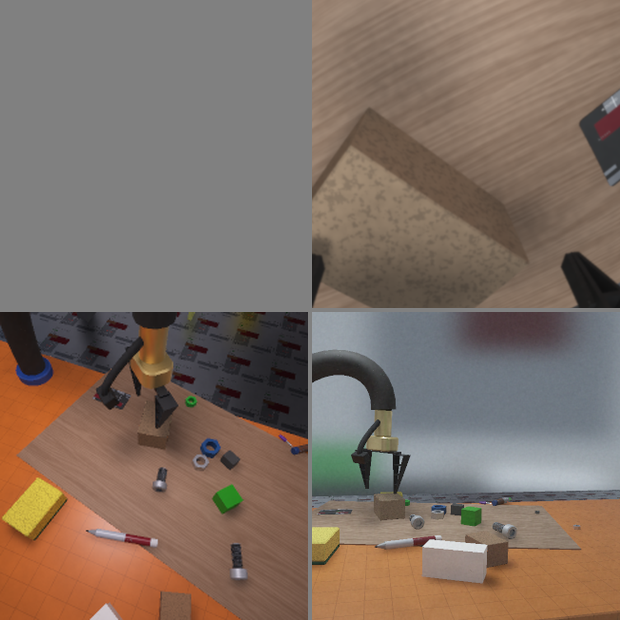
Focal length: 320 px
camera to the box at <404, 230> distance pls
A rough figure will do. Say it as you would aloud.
One hundred nineteen millimetres.
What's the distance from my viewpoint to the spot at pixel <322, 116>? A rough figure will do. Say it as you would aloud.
One hundred forty-seven millimetres.
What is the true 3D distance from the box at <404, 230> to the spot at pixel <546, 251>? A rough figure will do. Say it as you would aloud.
One hundred twenty-one millimetres.
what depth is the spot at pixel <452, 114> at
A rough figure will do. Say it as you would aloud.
One hundred fifty-eight millimetres.
